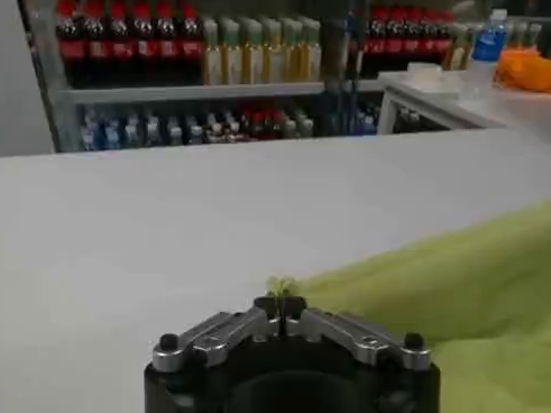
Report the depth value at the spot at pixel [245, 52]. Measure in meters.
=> 1.27 m.
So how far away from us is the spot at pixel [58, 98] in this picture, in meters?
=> 1.12 m.
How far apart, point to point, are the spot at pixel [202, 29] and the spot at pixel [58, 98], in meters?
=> 0.51 m.
